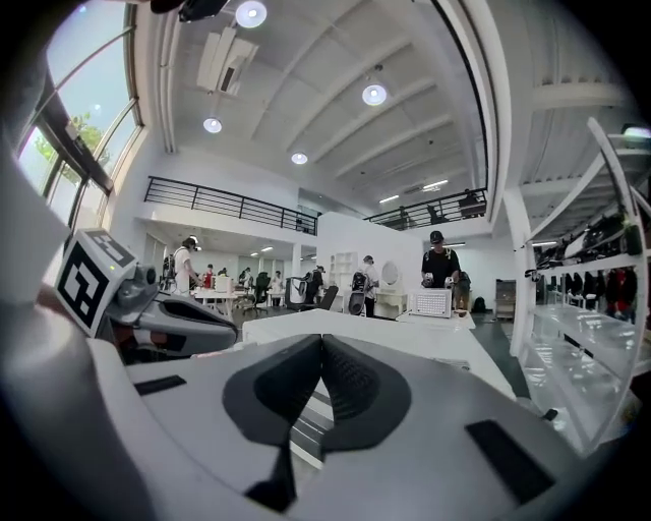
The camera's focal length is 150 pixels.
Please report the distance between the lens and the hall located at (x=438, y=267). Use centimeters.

I'd say 178.0 cm.

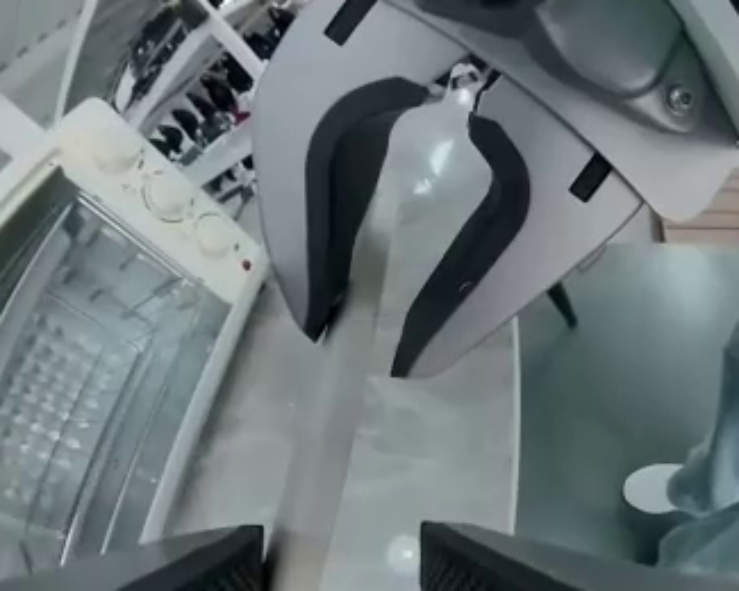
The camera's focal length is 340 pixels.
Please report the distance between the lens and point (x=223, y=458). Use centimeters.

I'd say 26.6 cm.

